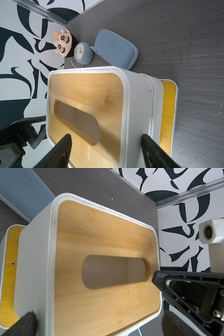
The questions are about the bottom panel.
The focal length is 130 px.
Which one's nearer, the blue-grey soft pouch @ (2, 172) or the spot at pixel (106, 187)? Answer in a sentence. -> Between the spot at pixel (106, 187) and the blue-grey soft pouch @ (2, 172), the nearer to the camera turns out to be the blue-grey soft pouch @ (2, 172).
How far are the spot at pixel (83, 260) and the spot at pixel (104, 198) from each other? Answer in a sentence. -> The spot at pixel (83, 260) and the spot at pixel (104, 198) are 0.396 m apart.
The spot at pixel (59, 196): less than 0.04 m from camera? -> No.
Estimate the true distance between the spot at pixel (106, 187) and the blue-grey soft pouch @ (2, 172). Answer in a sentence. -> The real-world distance between the spot at pixel (106, 187) and the blue-grey soft pouch @ (2, 172) is approximately 0.334 m.
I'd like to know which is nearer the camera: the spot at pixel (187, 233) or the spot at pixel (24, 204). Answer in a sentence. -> Between the spot at pixel (187, 233) and the spot at pixel (24, 204), the one closer to the camera is the spot at pixel (24, 204).
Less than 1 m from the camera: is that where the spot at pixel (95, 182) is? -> Yes.
